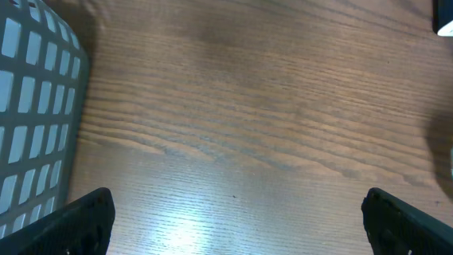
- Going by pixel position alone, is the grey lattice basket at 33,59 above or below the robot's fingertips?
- Above
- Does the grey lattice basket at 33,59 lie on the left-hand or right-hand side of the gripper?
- Left
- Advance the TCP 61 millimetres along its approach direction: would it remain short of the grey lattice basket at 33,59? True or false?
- True
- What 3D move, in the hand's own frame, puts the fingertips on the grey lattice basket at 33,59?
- Left by 149 millimetres, up by 24 millimetres, forward by 115 millimetres
